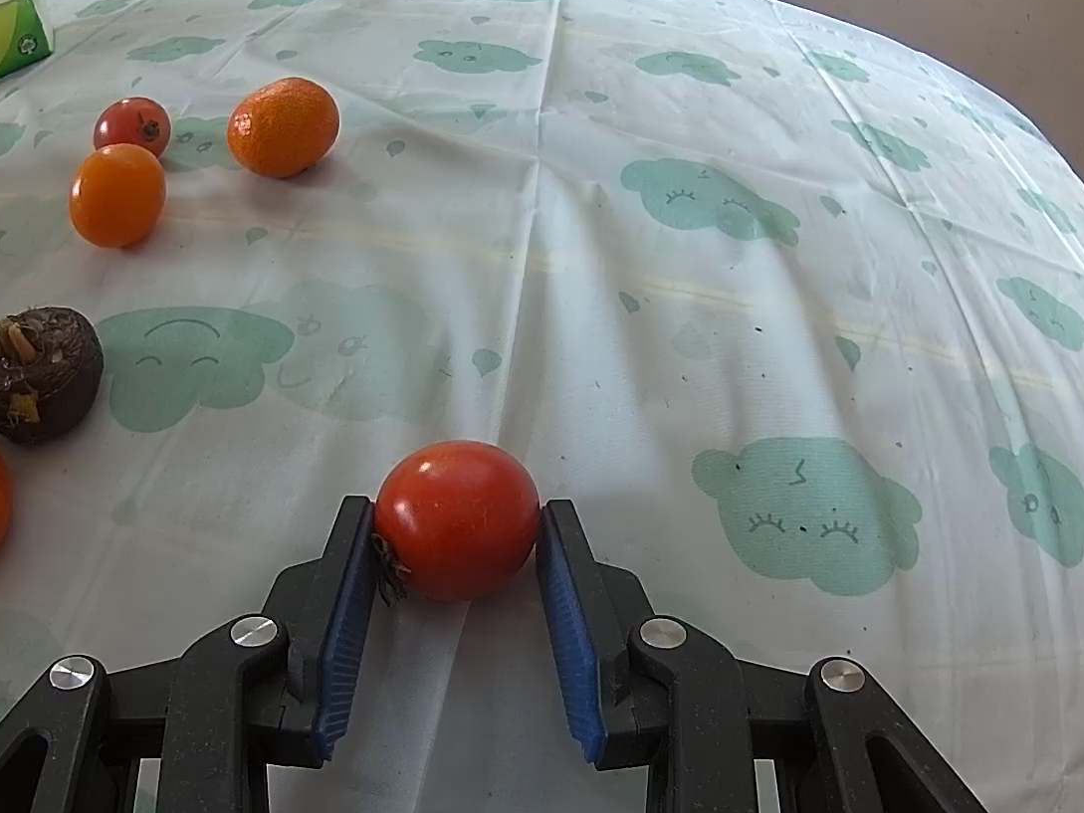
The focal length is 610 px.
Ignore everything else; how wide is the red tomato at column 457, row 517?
About 0.031 m.
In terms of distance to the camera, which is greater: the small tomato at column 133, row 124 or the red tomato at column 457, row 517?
I think the small tomato.
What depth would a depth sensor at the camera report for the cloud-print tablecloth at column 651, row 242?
I'd estimate 0.191 m.
